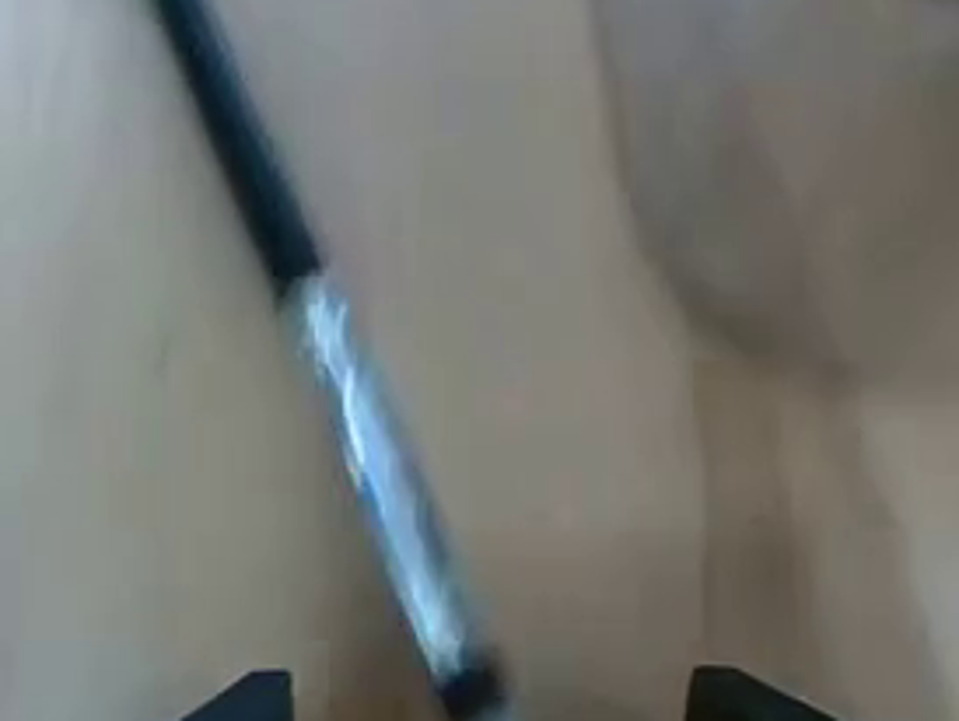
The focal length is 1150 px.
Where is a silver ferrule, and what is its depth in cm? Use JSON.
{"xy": [369, 439], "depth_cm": 11.9}
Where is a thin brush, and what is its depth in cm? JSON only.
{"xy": [316, 313], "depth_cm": 12.1}
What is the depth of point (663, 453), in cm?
12.2
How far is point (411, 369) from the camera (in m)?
0.122
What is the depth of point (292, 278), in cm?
12.2
